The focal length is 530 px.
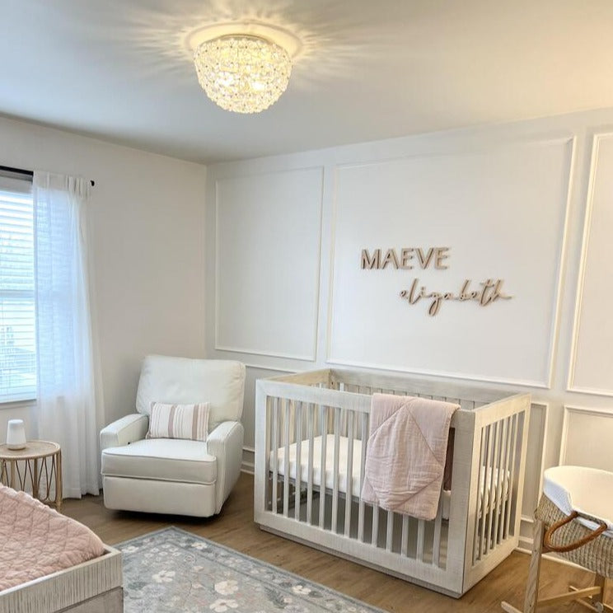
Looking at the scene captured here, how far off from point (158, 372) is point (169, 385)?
0.12 meters

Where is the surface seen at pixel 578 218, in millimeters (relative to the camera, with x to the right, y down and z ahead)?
(1448, -467, 2816)

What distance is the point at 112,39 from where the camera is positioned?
2080 millimetres

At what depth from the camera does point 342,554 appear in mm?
2848

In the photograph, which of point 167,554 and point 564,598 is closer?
point 564,598

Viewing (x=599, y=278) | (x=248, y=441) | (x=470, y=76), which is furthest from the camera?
(x=248, y=441)

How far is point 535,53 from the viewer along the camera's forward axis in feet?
6.86

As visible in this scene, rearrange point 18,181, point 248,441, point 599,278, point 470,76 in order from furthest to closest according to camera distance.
1. point 248,441
2. point 18,181
3. point 599,278
4. point 470,76

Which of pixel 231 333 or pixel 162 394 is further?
pixel 231 333

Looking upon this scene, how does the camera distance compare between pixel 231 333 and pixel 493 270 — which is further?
pixel 231 333

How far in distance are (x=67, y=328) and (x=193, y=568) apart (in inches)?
68.7

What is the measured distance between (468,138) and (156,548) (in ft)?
9.57

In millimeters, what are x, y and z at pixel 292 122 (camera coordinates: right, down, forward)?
(-85, -1083, 3115)

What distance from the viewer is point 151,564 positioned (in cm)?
269

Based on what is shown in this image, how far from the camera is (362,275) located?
3617 mm

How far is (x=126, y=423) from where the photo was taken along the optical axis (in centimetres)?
345

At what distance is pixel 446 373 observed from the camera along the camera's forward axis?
3254 millimetres

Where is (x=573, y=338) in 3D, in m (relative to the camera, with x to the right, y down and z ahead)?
(1.43, 0.17, 2.83)

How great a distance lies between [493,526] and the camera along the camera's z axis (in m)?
2.84

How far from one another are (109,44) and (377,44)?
1067 millimetres

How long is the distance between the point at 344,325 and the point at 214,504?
1.44 m

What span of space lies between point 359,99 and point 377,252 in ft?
3.61

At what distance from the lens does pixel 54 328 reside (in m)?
3.42
